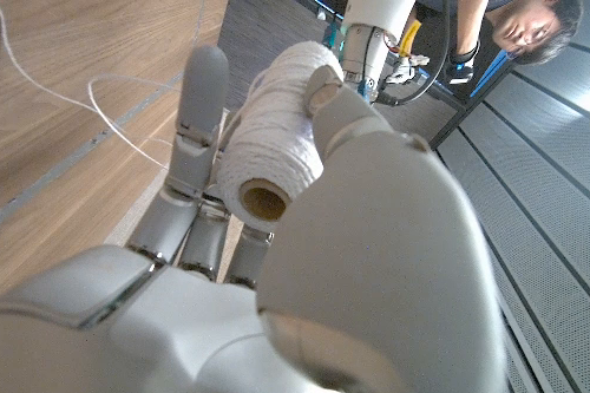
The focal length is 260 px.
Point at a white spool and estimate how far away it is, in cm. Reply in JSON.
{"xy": [271, 165], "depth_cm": 10.1}
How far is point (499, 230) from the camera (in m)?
1.176
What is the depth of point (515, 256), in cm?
108.7
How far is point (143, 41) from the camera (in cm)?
44.2
